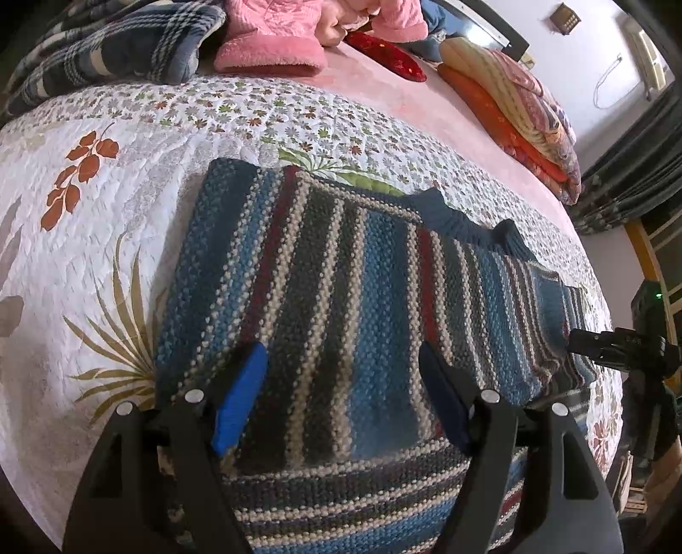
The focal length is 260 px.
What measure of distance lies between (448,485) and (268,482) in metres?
0.114

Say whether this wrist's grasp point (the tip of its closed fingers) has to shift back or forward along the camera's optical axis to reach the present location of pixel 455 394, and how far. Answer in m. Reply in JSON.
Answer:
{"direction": "back", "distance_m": 0.053}

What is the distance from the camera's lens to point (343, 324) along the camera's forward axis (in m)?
0.144

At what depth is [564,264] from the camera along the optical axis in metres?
0.403

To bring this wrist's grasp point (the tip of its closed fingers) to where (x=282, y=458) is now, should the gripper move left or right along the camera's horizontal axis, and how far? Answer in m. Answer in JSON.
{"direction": "left", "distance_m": 0.027}

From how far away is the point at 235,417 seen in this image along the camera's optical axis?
0.241 feet

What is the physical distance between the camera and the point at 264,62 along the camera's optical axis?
0.708 feet

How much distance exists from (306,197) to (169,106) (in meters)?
0.178

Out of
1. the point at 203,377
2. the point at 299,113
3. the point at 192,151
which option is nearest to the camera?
the point at 203,377

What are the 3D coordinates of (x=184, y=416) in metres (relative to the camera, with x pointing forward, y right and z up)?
(0.060, -0.047, -0.041)

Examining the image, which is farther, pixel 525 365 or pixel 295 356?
pixel 525 365

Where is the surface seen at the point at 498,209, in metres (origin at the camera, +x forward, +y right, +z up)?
(0.342, 0.242, 0.108)

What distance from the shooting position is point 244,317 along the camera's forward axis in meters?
0.123

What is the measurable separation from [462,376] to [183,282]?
0.132 meters

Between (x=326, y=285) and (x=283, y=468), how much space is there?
0.334 ft

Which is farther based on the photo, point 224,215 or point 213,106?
point 213,106

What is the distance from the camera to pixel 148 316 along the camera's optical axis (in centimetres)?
11.1

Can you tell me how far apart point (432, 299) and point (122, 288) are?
7.81 inches

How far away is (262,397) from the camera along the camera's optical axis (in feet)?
0.356

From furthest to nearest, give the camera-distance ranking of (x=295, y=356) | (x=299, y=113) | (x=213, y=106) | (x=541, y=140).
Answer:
(x=541, y=140), (x=299, y=113), (x=213, y=106), (x=295, y=356)

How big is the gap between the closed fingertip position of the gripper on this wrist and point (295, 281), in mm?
44

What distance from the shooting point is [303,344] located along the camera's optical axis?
13.0 centimetres

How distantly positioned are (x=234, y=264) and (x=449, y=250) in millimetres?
163

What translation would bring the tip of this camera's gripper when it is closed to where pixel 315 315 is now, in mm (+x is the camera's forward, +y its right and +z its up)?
(9, -14, 15)

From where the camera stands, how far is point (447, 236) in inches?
8.44

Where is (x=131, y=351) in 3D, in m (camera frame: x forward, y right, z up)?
(0.099, -0.109, -0.037)

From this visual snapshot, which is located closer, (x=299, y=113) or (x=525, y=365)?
(x=525, y=365)
